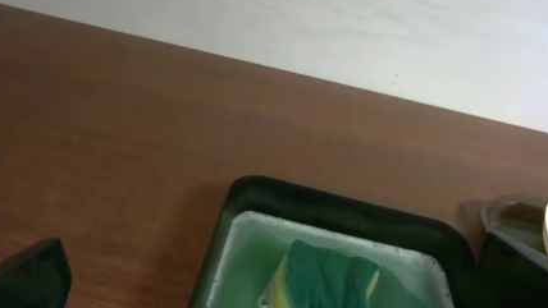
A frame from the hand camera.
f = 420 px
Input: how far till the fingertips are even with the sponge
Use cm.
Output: About 12.0 cm, forward only.
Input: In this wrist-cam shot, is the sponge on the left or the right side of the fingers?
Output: My answer: right.
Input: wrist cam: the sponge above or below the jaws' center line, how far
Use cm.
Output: Just 14.5 cm down.
